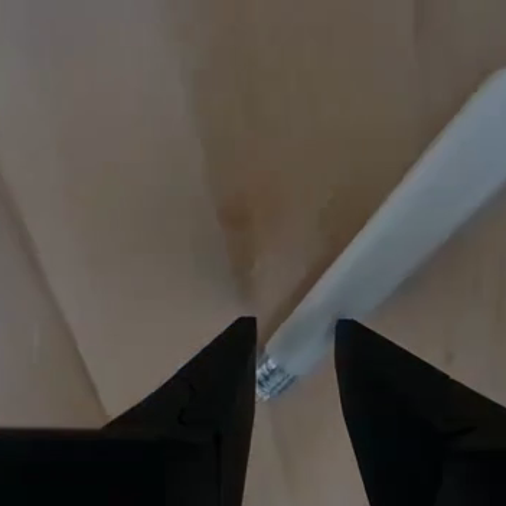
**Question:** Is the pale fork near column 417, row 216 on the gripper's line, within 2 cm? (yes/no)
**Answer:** No

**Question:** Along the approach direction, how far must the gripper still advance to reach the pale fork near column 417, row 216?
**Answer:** About 1.2 cm

